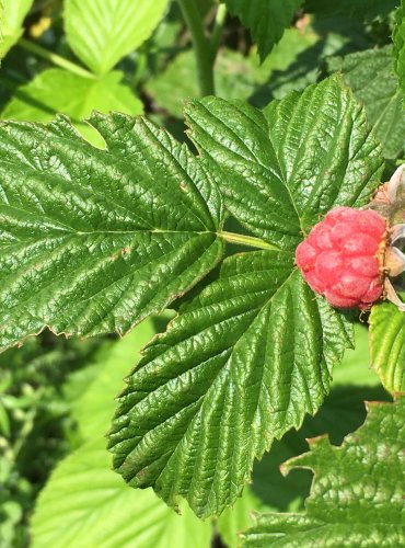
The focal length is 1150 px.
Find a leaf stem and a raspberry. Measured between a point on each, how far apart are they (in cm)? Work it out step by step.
Leaf stem: at (55, 58), depth ≈ 29.0 cm
Raspberry: at (345, 257), depth ≈ 18.7 cm
Offset in the image plane ≈ 8.0 cm
Depth offset = 29.0 - 18.7 = 10.3 cm
Distance = √(offset in the image plane² + depth offset²) = √(8.0² + 10.3²) = 13.0 cm
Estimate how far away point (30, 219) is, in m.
0.200
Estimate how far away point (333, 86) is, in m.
0.213
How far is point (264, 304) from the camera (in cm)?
20.6
